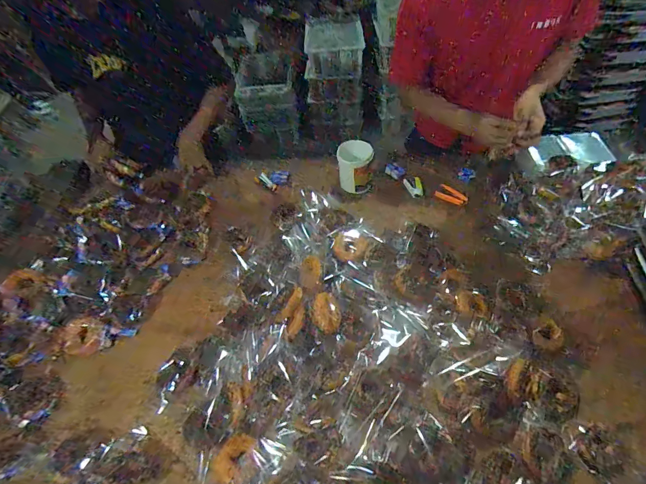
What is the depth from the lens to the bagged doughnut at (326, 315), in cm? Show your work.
Opposite edges: (326, 292), (326, 334)
Physical span across the line of sight: about 9.2 cm
Span in pixels = 334 - 292 = 42 px
Focal length: about 370 px
Depth = focal length * physical span / span in pixels = 370 * 9.2 / 42 = 81.0 cm
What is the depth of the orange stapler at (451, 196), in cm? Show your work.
Opposite edges: (436, 190), (466, 203)
Physical span across the line of sight: about 9.8 cm
Span in pixels = sqrt((466 - 436)^2 + (203 - 190)^2) = 33 px
Depth = focal length * physical span / span in pixels = 370 * 9.8 / 33 = 109.9 cm
